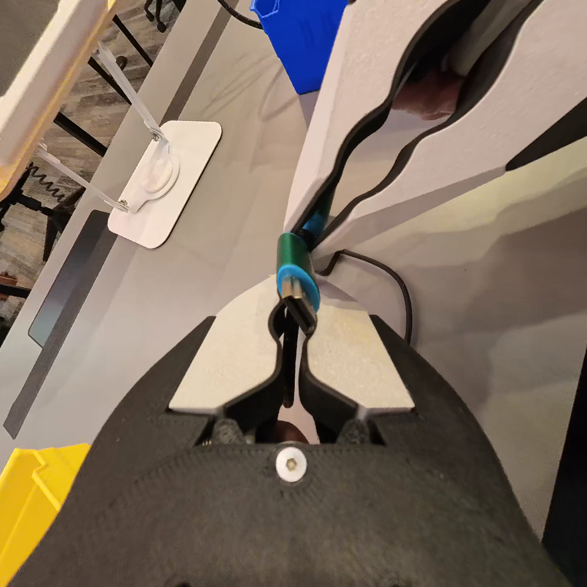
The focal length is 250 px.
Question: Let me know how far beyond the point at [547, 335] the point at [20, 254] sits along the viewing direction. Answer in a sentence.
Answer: Measured from the camera, the point at [20, 254] sits behind the point at [547, 335] by 1931mm.

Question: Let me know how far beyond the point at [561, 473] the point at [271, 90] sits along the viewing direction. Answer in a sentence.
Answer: Measured from the camera, the point at [271, 90] sits behind the point at [561, 473] by 197mm.

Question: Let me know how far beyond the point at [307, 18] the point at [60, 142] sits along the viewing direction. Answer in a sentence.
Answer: Measured from the camera, the point at [60, 142] sits behind the point at [307, 18] by 2223mm.

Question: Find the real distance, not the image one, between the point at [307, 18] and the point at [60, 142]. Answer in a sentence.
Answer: Taking depth into account, the point at [307, 18] and the point at [60, 142] are 3465mm apart.

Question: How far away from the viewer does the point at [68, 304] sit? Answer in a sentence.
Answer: The estimated depth of the point at [68, 304] from the camera is 420mm.

